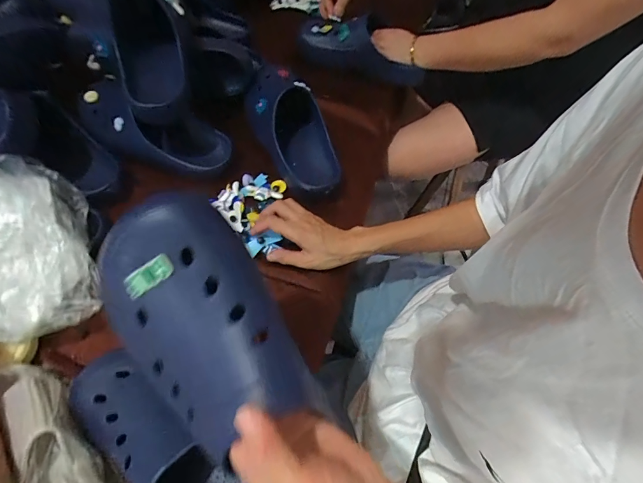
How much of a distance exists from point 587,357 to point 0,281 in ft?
1.89

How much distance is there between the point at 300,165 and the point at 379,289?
253 millimetres

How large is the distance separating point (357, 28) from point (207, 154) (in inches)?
15.29

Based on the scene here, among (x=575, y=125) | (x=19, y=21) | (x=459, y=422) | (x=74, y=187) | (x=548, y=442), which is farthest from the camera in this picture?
(x=19, y=21)

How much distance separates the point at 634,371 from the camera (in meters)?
0.16

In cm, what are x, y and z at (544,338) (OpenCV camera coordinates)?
(12.5, 5.4, 20.2)

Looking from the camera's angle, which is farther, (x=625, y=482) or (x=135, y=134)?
(x=135, y=134)

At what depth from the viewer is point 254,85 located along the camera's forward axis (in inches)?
24.83

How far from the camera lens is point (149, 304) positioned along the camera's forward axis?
237 mm

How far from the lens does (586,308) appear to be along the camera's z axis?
180 mm

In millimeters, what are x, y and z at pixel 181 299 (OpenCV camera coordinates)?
(-91, 37, 234)

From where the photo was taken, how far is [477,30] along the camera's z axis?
2.034 ft

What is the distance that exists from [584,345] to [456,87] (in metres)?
0.61

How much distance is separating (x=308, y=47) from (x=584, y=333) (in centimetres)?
69.8

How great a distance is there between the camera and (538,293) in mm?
229

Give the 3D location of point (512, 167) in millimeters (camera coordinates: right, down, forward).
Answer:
(227, -87, 428)

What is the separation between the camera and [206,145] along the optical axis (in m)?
0.59

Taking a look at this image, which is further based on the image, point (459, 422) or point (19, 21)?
point (19, 21)

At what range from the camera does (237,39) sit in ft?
2.45

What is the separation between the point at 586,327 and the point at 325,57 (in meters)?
0.68

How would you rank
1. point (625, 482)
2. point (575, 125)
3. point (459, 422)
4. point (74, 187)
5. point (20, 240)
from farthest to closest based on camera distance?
1. point (74, 187)
2. point (20, 240)
3. point (575, 125)
4. point (459, 422)
5. point (625, 482)

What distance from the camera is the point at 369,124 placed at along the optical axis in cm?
72.2

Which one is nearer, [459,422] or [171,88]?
[459,422]
